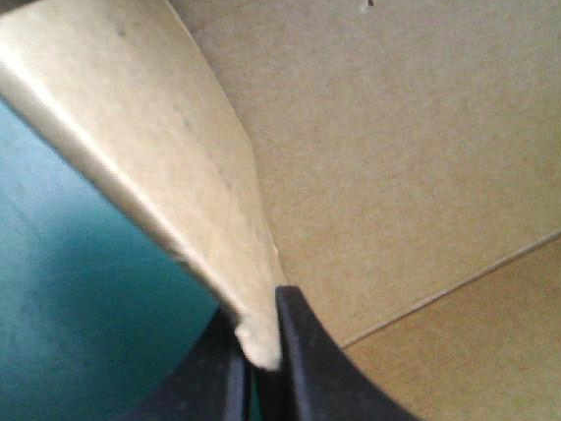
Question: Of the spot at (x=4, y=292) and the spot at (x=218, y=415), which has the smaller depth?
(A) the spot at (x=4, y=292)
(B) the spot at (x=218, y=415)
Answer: (B) the spot at (x=218, y=415)

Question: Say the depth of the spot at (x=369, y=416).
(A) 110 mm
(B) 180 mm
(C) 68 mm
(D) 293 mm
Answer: (C) 68 mm

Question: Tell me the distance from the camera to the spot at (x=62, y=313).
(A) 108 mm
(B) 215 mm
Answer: (B) 215 mm

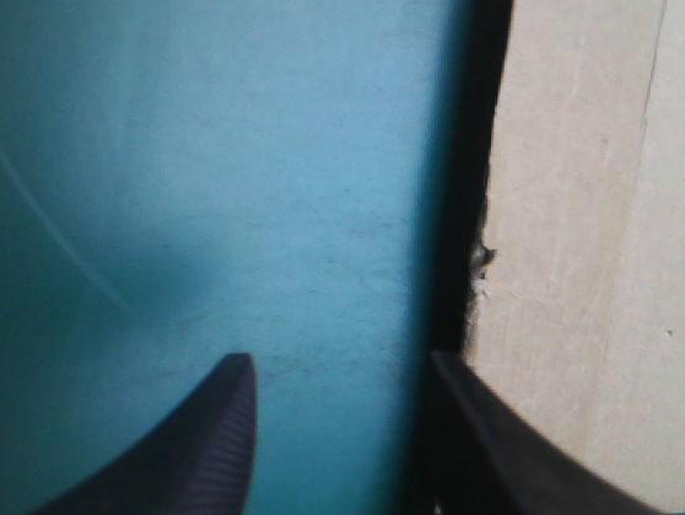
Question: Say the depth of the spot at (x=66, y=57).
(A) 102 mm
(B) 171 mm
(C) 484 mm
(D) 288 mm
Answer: (B) 171 mm

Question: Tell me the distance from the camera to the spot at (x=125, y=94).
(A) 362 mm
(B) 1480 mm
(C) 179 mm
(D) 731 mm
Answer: (C) 179 mm

